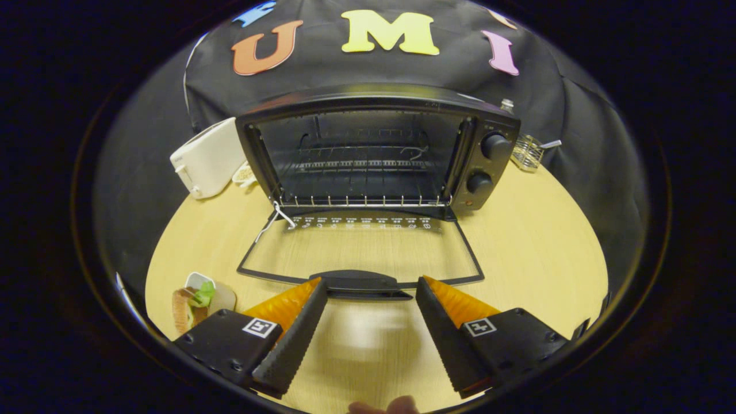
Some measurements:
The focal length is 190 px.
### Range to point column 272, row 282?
Somewhere near 0.222m.

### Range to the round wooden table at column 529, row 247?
Somewhere near 0.236m.

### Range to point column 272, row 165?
Somewhere near 0.235m.

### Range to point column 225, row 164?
Somewhere near 0.336m.

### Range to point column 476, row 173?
Somewhere near 0.213m.

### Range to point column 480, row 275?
Somewhere near 0.210m.

